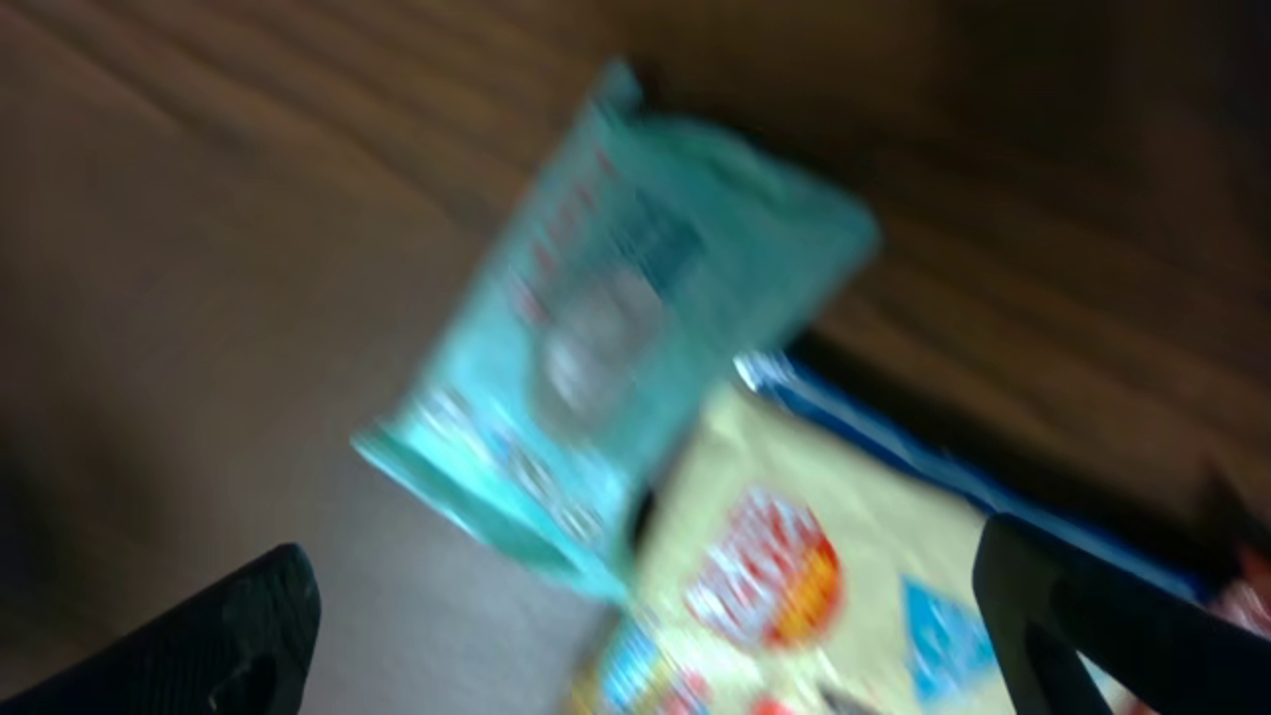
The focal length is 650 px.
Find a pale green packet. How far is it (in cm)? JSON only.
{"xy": [678, 249], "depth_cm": 14.6}
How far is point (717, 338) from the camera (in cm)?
14.6
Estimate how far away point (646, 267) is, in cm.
14.7
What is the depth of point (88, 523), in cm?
20.9
